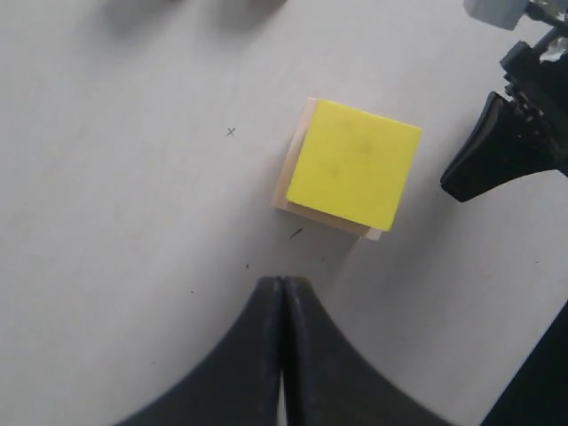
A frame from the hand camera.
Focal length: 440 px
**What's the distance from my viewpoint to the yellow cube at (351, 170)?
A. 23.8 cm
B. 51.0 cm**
A.

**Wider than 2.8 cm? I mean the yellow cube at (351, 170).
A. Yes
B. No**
A.

